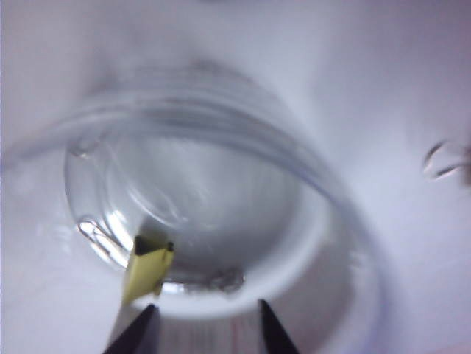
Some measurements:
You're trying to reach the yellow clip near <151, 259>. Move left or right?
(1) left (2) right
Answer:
1
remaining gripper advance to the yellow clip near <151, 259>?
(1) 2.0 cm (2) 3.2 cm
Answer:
2
